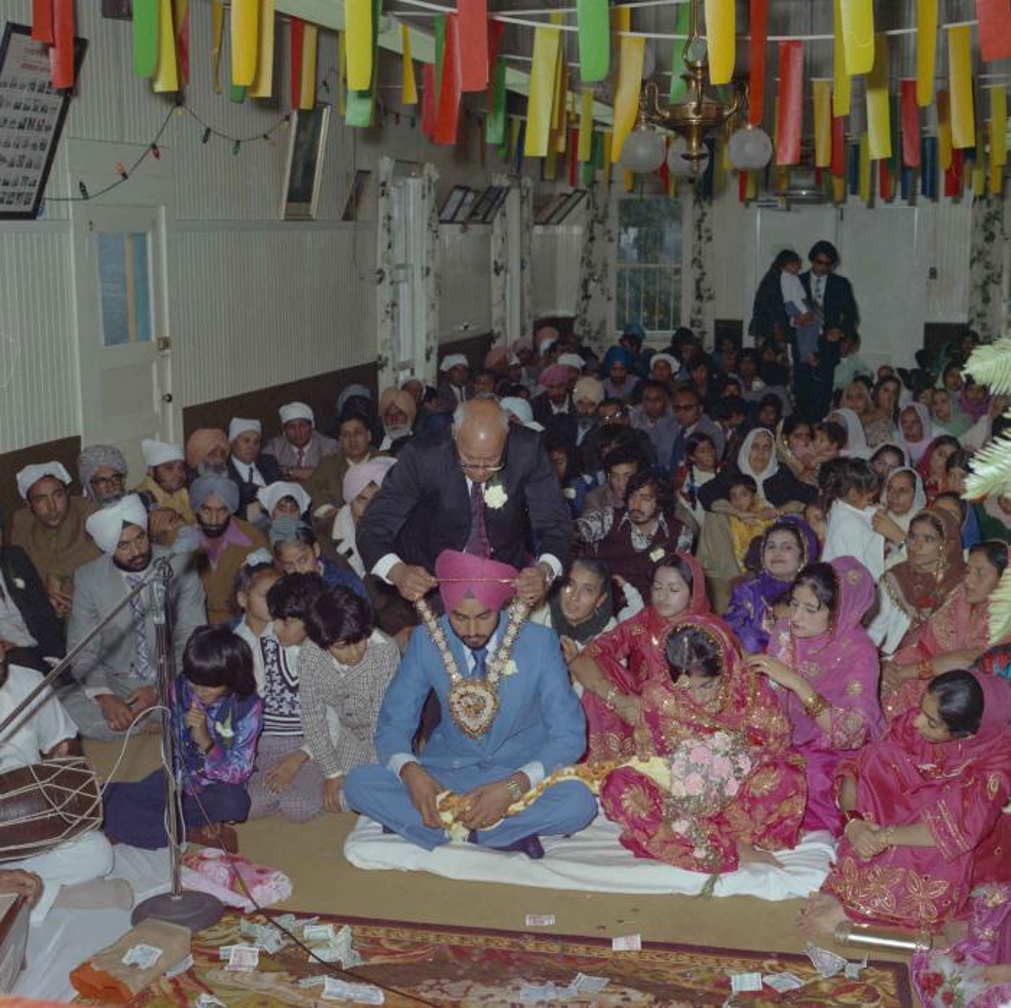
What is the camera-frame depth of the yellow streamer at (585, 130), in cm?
743.0
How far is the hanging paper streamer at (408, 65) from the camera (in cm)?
552.0
